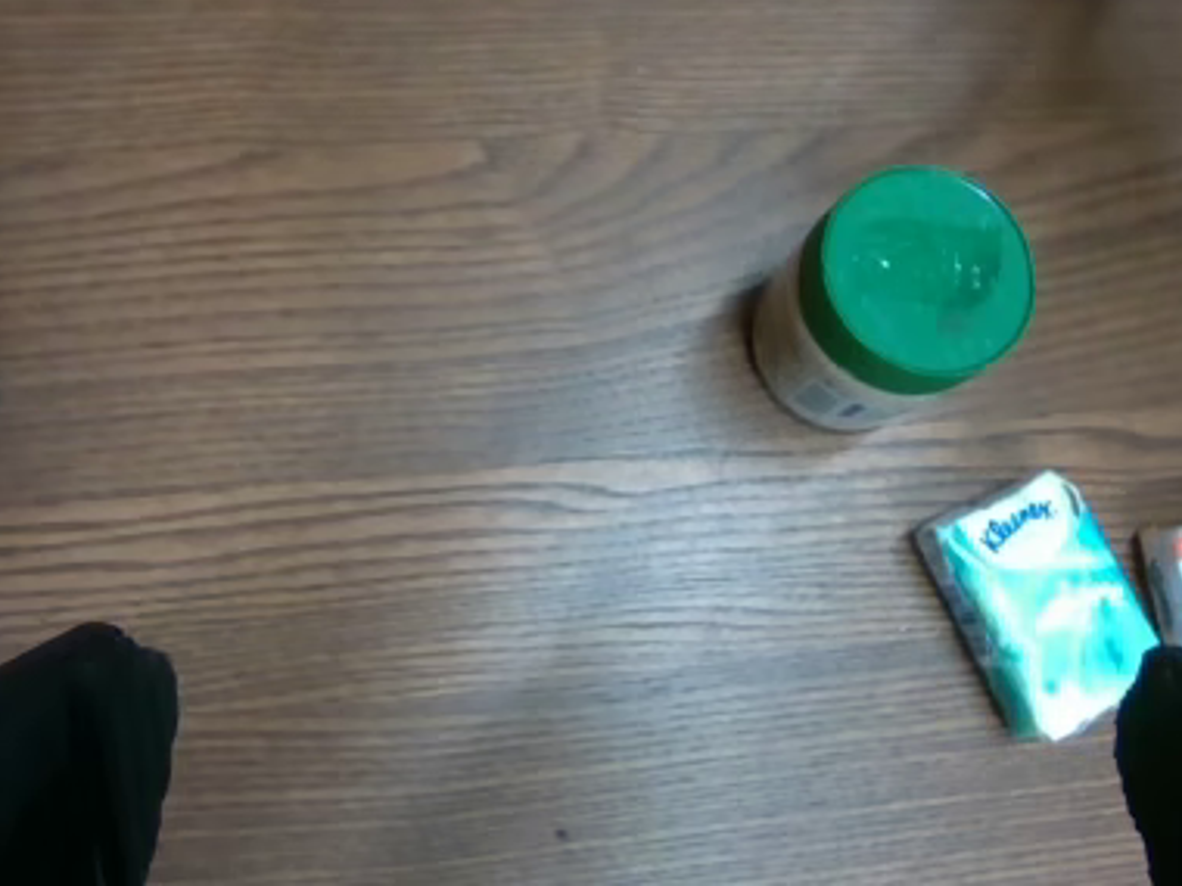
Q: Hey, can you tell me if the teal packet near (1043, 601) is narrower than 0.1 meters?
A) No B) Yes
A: B
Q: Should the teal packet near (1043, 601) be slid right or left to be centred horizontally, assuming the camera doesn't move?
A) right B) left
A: B
